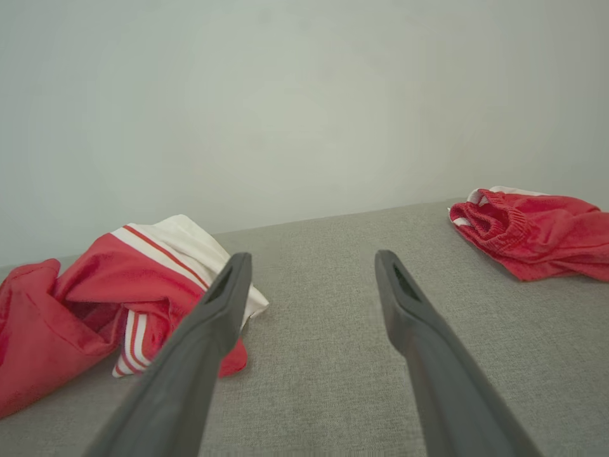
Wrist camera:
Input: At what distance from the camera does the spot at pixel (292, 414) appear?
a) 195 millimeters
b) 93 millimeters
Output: a
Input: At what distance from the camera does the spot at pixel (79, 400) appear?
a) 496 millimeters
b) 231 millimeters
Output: b
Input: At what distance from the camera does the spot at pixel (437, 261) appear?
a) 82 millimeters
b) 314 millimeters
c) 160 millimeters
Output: b
